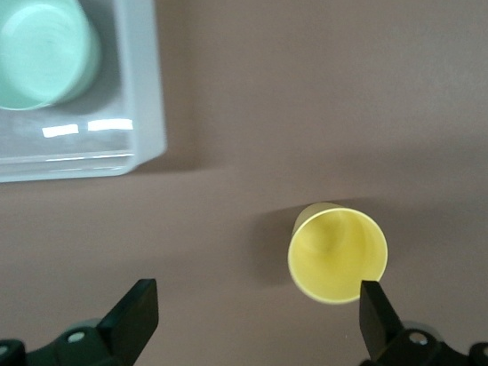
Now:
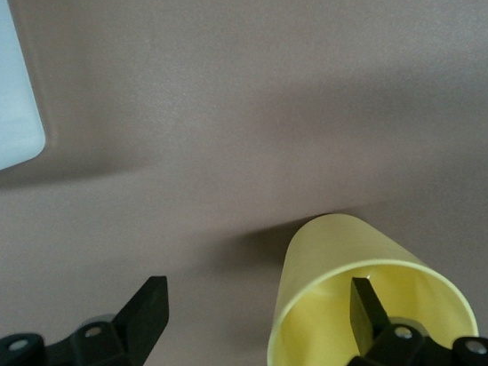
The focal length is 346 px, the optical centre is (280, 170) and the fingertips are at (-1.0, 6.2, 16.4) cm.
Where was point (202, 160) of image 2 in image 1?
[250, 165]
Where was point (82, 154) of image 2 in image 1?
[182, 156]
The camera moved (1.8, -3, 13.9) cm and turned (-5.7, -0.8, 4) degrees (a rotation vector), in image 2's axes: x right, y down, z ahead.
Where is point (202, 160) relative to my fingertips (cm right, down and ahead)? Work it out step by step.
Match in image 1: (250, 165)
Lens distortion: small
With the camera's turn undone = (250, 165) rotated by (5.7, 0.8, -4) degrees = (253, 132)
Parallax in x = 253 - 202 = 51 px
Pixels from centre = 253 - 280 = -27 px
Depth = (focal length * move right - pixels from centre * move ahead) / parallax = (346 * 1.8 - (-27) * 13.9) / 51 = (622.8 - (-375.3)) / 51 = 998.1 / 51 = 19.6 cm
Right of the camera = (x - centre x) * depth / focal length = (202 - 280) * 19.6 / 346 = -4.4 cm
Down from the camera = (y - centre y) * depth / focal length = (160 - 170) * 19.6 / 346 = -0.6 cm
From the fingertips = (right, down, depth) - fingertips = (-4.4, -0.6, 19.6) - (-1.0, 6.2, 16.4) = (-3.4, -6.8, 3.2) cm
Would the fingertips close on that exact spot? no
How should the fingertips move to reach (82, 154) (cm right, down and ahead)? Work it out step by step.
Match in image 1: (182, 156)
Lens distortion: small
With the camera's turn undone = (182, 156) rotated by (5.7, 0.8, -4) degrees = (184, 128)
Parallax in x = 184 - 82 = 102 px
Pixels from centre = 184 - 280 = -96 px
Depth = (focal length * move right - pixels from centre * move ahead) / parallax = (346 * 1.8 - (-96) * 13.9) / 102 = (622.8 - (-1334.4)) / 102 = 1957.2 / 102 = 19.2 cm
Right of the camera = (x - centre x) * depth / focal length = (82 - 280) * 19.2 / 346 = -11.0 cm
Down from the camera = (y - centre y) * depth / focal length = (154 - 170) * 19.2 / 346 = -0.9 cm
From the fingertips = (right, down, depth) - fingertips = (-11.0, -0.9, 19.2) - (-1.0, 6.2, 16.4) = (-10.0, -7.1, 2.8) cm
Would the fingertips close on that exact spot? no
